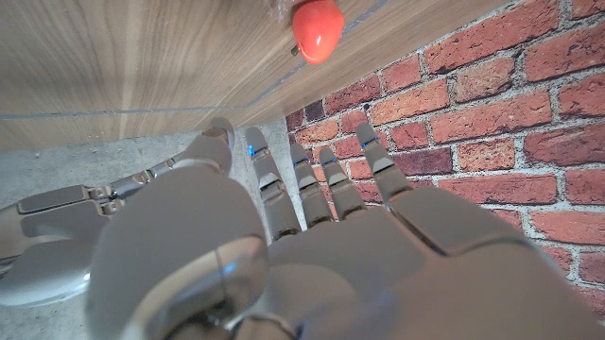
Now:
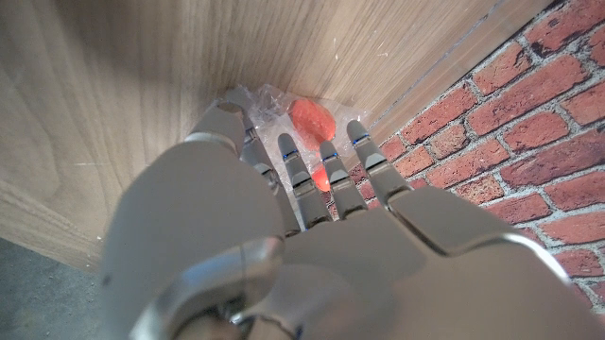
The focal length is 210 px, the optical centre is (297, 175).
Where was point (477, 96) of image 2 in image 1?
[562, 18]
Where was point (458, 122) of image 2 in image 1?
[511, 54]
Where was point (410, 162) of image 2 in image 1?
[418, 98]
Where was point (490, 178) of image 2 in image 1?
[508, 142]
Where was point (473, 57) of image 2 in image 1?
out of view
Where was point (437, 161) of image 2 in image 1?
[453, 105]
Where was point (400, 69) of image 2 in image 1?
out of view
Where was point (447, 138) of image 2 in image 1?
[483, 75]
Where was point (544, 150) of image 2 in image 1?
[600, 123]
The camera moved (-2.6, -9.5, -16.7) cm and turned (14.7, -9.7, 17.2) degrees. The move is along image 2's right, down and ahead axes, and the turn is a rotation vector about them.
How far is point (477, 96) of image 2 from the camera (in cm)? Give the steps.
Same point in image 1: (562, 18)
Lens distortion: small, but non-square pixels can throw off triangulation
Estimated depth ≈ 49.2 cm
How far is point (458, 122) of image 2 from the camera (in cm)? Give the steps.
Same point in image 1: (511, 54)
Lens distortion: small, but non-square pixels can throw off triangulation
Estimated depth ≈ 53.2 cm
